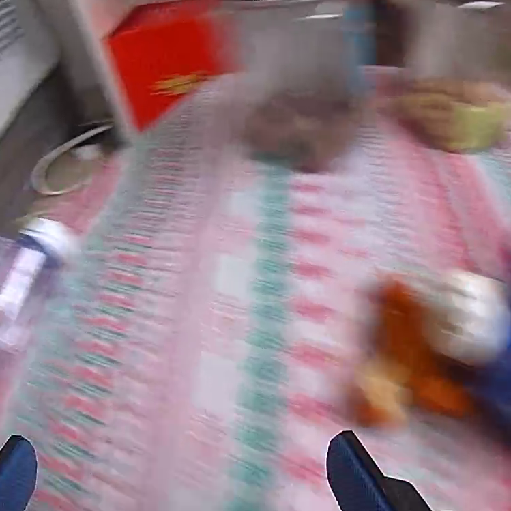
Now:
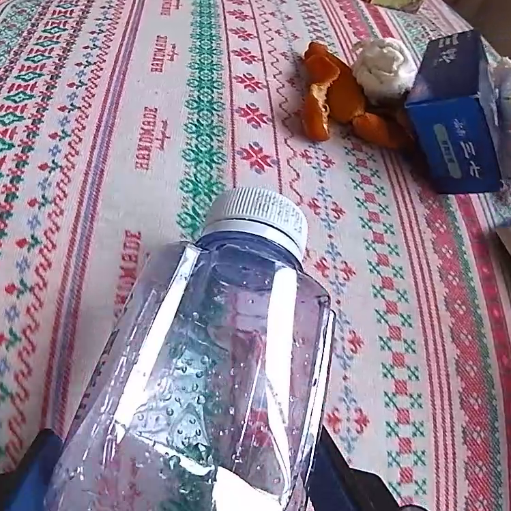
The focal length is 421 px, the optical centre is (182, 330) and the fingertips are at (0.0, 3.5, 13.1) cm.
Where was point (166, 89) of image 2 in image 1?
[223, 383]
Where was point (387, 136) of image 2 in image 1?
[461, 406]
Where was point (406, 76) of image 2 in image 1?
[478, 333]
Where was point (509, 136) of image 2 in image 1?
out of view
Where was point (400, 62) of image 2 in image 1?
[471, 316]
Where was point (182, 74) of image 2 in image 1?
[241, 355]
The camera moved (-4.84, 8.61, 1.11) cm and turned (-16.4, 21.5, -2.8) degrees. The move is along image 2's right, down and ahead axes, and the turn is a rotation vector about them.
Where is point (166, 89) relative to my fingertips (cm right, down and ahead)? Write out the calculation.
Match in image 1: (223, 383)
Lens distortion: too large to triangulate
Estimated depth: about 18.4 cm
Right of the camera: about -0.8 cm
Down from the camera: about -11.9 cm
Offset = (right, down, depth) - fingertips = (-0.8, -11.9, 18.4) - (0.0, 3.5, 13.1) = (-0.8, -15.4, 5.3) cm
Is that point where the fingertips would close? no
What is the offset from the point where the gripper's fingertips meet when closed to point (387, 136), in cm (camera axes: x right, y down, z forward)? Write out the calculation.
Match in image 1: (461, 406)
Lens distortion: too large to triangulate
Estimated depth: about 17.9 cm
Right of the camera: about 10.4 cm
Down from the camera: about -9.9 cm
Offset = (right, down, depth) - fingertips = (10.4, -9.9, 17.9) - (0.0, 3.5, 13.1) = (10.4, -13.4, 4.8) cm
Is that point where the fingertips would close? no
